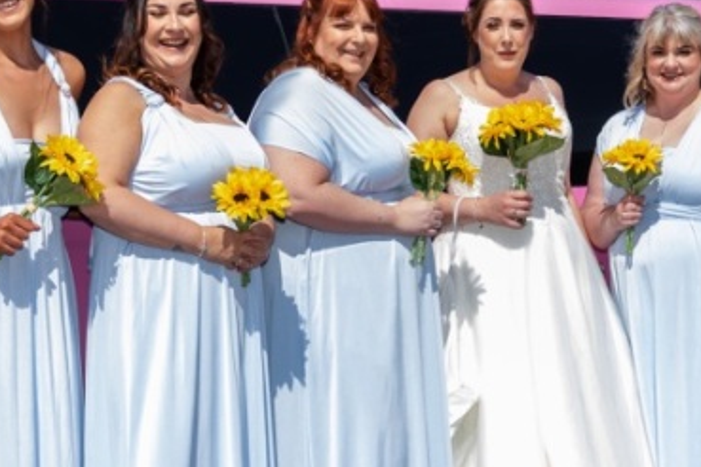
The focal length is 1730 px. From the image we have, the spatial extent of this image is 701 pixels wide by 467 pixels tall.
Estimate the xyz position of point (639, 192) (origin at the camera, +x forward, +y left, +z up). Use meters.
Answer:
(5.37, -0.90, 0.13)

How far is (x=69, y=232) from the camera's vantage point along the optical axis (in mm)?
5025

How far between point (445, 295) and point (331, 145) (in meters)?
0.72

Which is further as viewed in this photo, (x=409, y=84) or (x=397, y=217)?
(x=409, y=84)

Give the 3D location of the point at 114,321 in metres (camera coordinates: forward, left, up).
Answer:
(4.51, 0.61, -0.23)

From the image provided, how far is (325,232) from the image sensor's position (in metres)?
4.88

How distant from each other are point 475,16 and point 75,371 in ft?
5.84

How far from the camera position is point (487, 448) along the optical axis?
5183 millimetres

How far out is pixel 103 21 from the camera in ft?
17.3

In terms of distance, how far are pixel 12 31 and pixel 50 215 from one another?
0.47 m

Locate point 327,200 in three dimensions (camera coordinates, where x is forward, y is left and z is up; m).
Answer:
(4.75, 0.06, 0.09)

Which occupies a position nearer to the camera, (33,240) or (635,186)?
(33,240)

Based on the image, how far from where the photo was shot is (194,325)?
453cm

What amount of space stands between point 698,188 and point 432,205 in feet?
3.32

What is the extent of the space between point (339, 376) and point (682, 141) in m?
1.43

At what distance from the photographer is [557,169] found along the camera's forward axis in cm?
541

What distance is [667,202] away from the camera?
18.0 ft

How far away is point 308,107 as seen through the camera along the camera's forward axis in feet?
15.9

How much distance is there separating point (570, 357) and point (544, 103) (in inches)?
30.9

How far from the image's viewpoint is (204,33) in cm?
475
